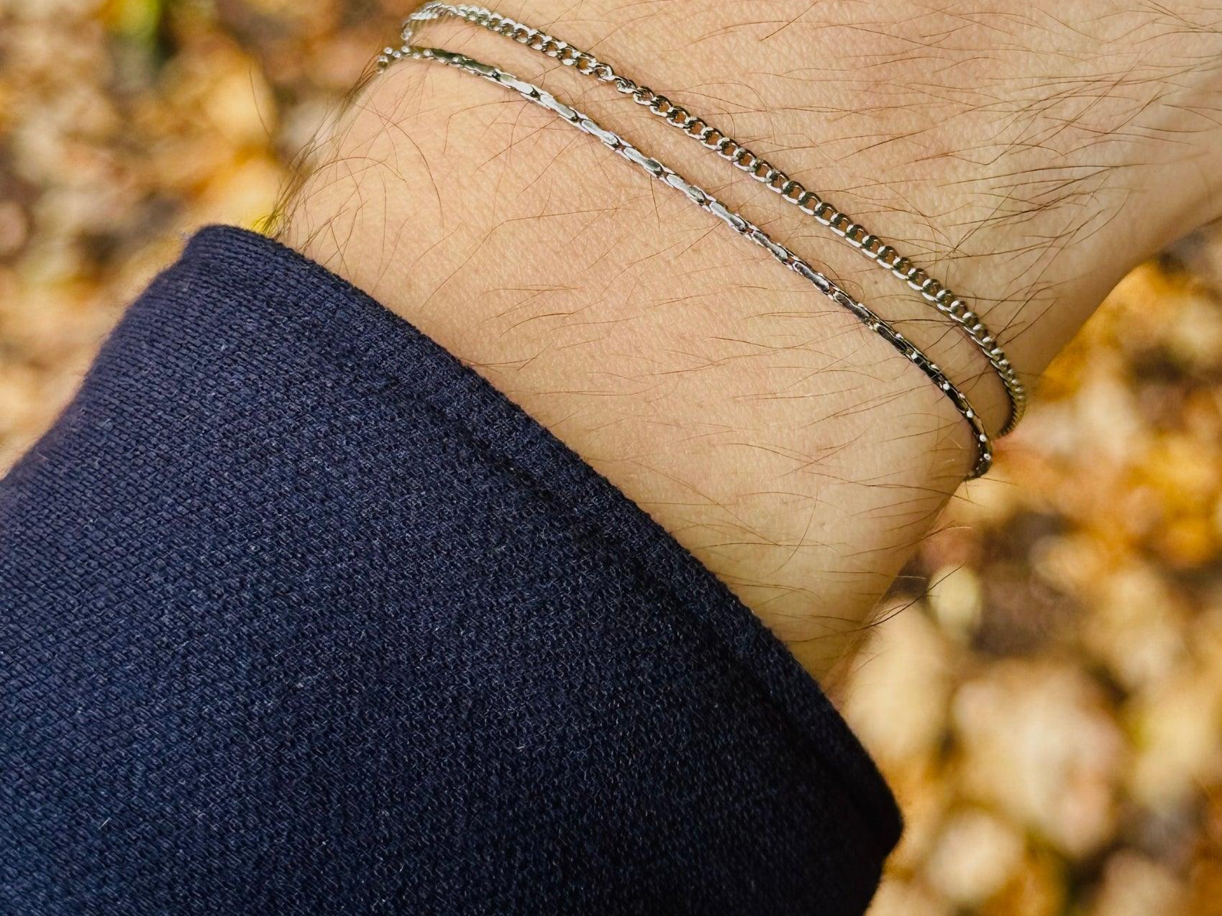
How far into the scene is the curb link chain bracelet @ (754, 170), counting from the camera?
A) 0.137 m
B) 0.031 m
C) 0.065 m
A)
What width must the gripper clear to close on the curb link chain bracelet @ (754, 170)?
0.002 m
